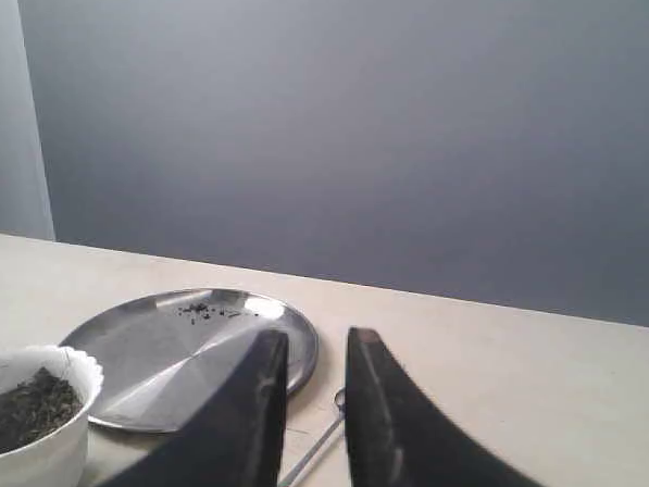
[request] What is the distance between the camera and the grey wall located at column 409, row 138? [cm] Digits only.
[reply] 88.6
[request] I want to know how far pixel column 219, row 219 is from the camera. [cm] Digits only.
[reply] 102.9
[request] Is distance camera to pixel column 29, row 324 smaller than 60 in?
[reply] yes
